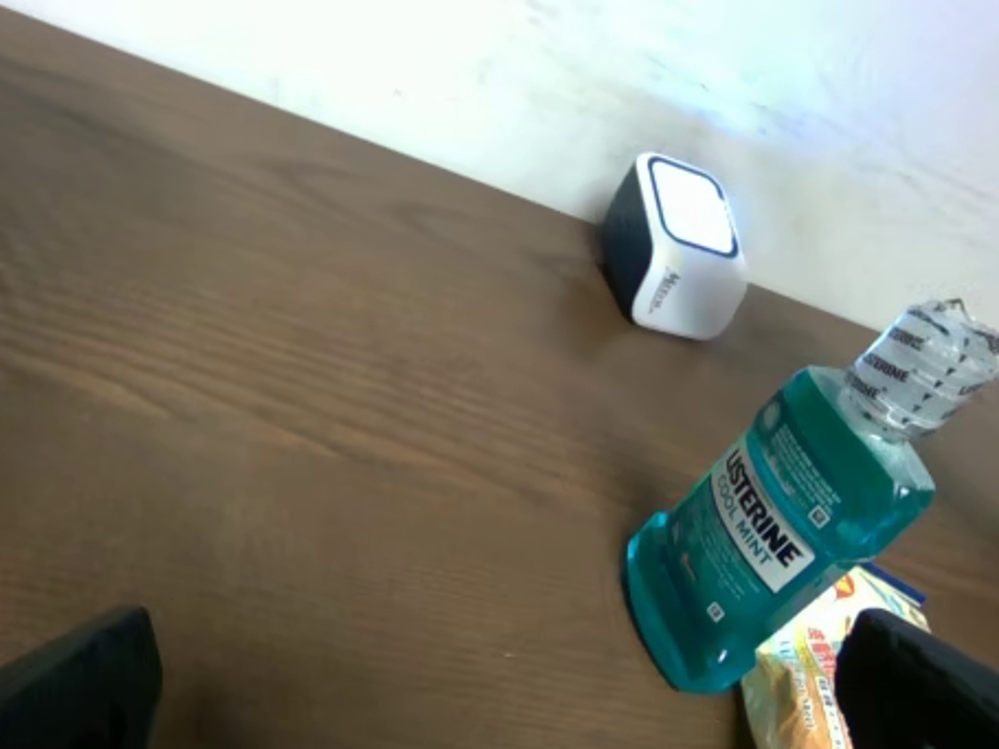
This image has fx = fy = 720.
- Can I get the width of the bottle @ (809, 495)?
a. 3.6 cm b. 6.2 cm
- b.
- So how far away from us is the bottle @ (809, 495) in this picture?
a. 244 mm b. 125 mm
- a.
